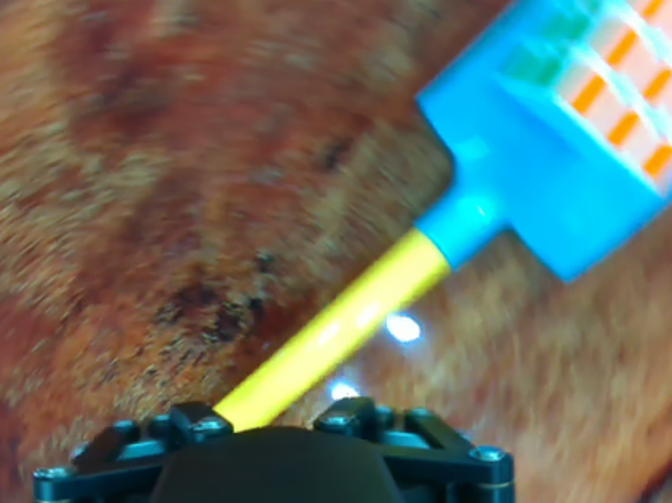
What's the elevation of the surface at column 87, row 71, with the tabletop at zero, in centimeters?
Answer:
0.0 cm
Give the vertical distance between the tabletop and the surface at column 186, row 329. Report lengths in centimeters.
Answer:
0.0 cm
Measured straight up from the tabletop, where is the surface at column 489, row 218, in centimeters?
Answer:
1.9 cm
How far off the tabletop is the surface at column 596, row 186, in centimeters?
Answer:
1.6 cm
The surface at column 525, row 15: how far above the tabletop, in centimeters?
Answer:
2.1 cm
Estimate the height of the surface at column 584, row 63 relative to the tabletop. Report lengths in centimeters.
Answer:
7.0 cm
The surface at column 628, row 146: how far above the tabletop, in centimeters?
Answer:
6.7 cm
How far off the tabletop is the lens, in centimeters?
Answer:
31.3 cm
